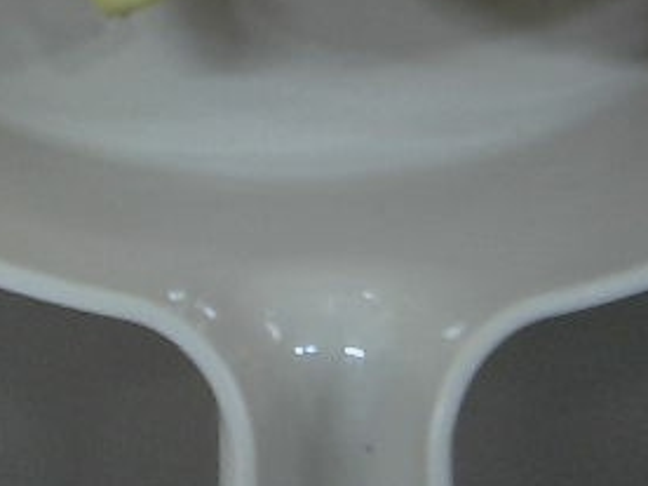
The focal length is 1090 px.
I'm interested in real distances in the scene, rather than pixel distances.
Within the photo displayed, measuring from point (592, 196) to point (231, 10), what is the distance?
71 mm

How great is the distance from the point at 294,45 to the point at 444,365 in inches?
2.87

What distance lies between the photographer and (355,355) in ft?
0.508

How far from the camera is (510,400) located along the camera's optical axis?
22.0cm

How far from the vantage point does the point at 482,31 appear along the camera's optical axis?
0.201 metres

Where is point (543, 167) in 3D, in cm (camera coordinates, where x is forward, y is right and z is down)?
(19.0, 3.8, -1.3)

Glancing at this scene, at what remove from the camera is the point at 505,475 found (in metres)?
0.223

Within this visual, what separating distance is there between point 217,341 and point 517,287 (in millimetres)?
43

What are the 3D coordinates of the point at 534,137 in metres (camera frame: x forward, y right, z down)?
(0.198, 0.038, -0.019)

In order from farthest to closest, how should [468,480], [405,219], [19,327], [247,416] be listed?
1. [468,480]
2. [19,327]
3. [405,219]
4. [247,416]

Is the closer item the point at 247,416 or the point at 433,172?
the point at 247,416

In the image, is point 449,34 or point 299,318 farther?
point 449,34

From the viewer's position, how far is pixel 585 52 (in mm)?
202

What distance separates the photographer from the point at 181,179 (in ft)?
0.621

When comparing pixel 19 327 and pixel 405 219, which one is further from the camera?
pixel 19 327

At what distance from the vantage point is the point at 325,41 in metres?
0.197

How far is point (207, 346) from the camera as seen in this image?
0.480ft

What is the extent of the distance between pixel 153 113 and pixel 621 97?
8.4 centimetres

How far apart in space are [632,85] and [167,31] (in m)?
0.084

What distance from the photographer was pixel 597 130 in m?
0.194

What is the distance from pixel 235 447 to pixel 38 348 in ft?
0.239

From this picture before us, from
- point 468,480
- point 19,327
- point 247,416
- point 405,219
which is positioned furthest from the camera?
point 468,480

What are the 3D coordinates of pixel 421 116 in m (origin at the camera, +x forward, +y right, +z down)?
(0.199, 0.018, -0.023)
